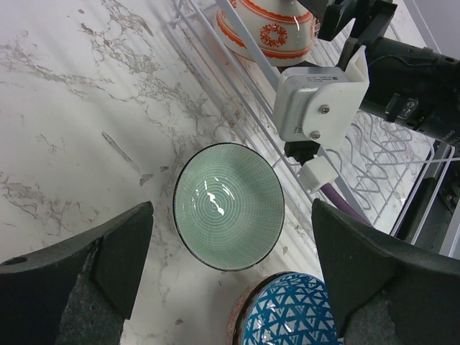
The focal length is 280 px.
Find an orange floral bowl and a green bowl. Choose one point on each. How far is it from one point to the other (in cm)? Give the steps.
Orange floral bowl: at (283, 29), depth ≈ 27.9 cm
Green bowl: at (228, 199), depth ≈ 29.6 cm
Offset in the image plane ≈ 17.9 cm
Depth offset = 29.6 − 27.9 = 1.7 cm
Straight-line distance = √(offset in the image plane² + depth offset²) = √(17.9² + 1.7²) = 18.0 cm
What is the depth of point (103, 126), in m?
0.26
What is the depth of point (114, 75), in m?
0.27
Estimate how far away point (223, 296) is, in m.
0.29
